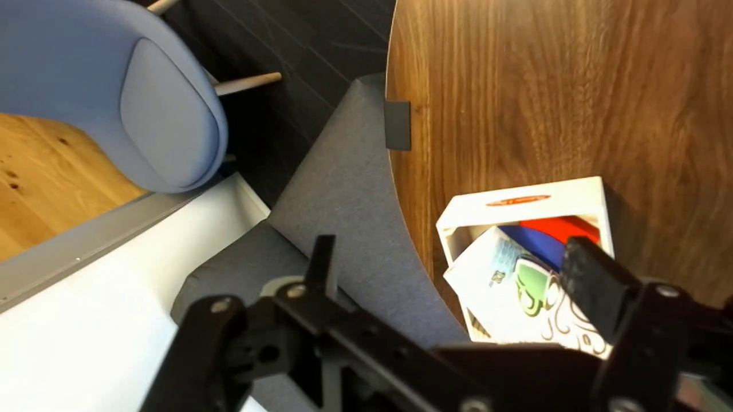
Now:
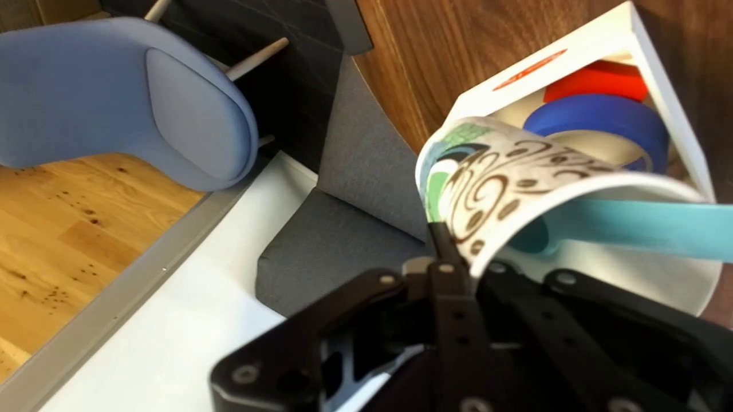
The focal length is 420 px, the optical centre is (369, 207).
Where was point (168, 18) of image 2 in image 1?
[171, 16]
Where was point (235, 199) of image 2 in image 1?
[176, 206]
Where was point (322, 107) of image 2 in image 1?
[294, 146]
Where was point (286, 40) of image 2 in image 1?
[279, 75]
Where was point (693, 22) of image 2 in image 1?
[655, 220]
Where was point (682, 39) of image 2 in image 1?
[645, 229]
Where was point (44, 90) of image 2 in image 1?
[16, 40]
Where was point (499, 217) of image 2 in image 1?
moved
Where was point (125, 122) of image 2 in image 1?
[88, 97]
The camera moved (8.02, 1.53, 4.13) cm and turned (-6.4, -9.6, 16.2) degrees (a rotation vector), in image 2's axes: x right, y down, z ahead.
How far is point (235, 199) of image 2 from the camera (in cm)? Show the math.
Same point in image 1: (176, 206)
Lens distortion: small
With the camera's turn undone = (176, 206) rotated by (6.4, 9.6, -16.2) degrees = (256, 202)
Shift in x = 256 - 235 = 21 px
Pixels from centre = 256 - 369 = -113 px
Depth = (focal length × move right - pixels from centre × move ahead) / shift = (420 × 8.02 - (-113) × 4.13) / 21 = (3368.4 - (-466.69)) / 21 = 3835.09 / 21 = 182.6 cm
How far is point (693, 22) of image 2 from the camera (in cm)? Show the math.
Same point in image 1: (655, 220)
Lens distortion: small
With the camera's turn undone = (655, 220) rotated by (6.4, 9.6, -16.2) degrees = (761, 67)
Shift in x = 761 - 693 = 68 px
Pixels from centre = 761 - 369 = 392 px
Depth = (focal length × move right - pixels from centre × move ahead) / shift = (420 × 8.02 - 392 × 4.13) / 68 = (3368.4 - 1618.96) / 68 = 1749.44 / 68 = 25.7 cm
